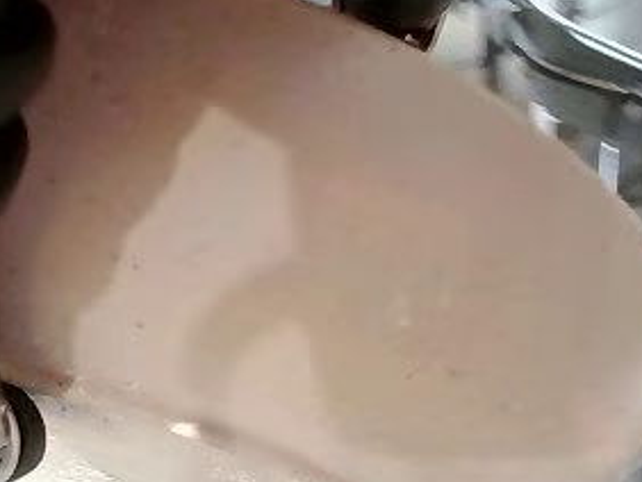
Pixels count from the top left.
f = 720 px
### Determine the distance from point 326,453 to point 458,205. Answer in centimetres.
approximately 5.4 centimetres

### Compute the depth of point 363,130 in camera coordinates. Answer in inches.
approximately 3.9 inches

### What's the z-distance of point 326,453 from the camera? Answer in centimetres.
approximately 13.5 centimetres

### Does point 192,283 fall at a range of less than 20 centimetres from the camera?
yes

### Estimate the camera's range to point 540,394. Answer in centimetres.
approximately 14.2 centimetres

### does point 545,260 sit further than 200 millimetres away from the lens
no

